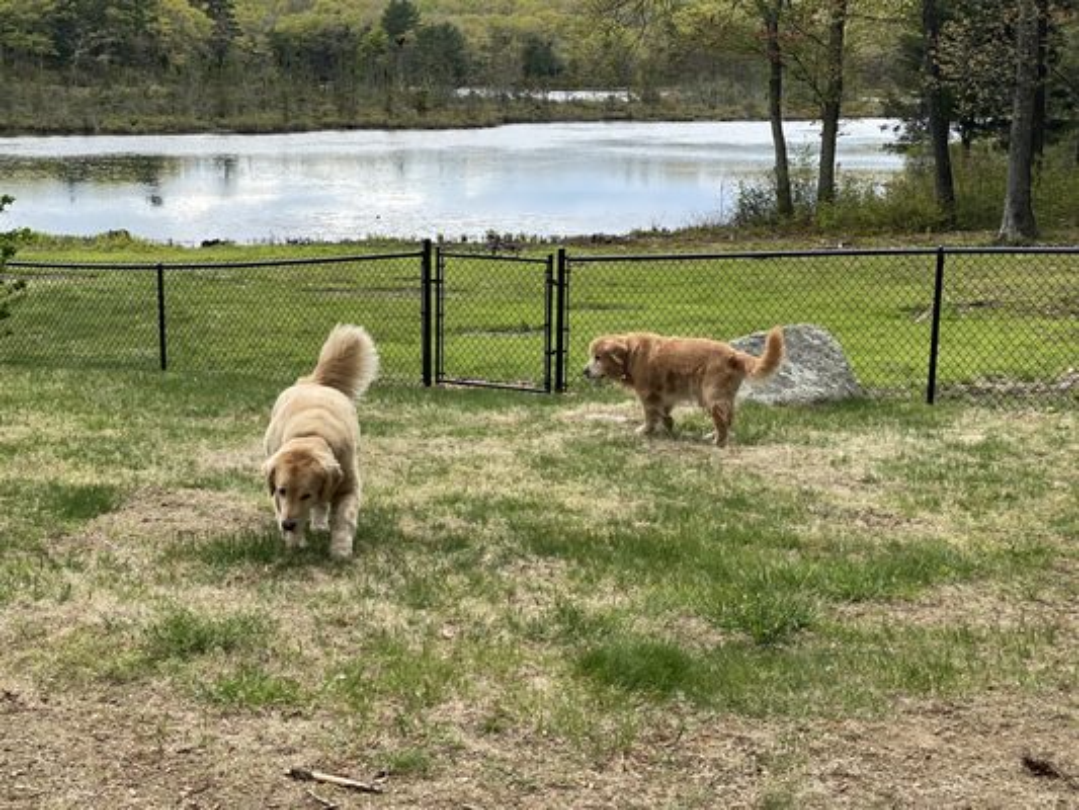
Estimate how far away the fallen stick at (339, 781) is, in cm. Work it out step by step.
Opposite edges: (287, 771), (382, 789)
True span ≈ 30.6 cm
Apparent span = √((382 - 287)² + (789 - 771)²) = 97 px
Focal length ≈ 1210 px
Distance from the camera = focal length × true span / apparent span = 1210 × 30.6 / 97 = 381.7 cm
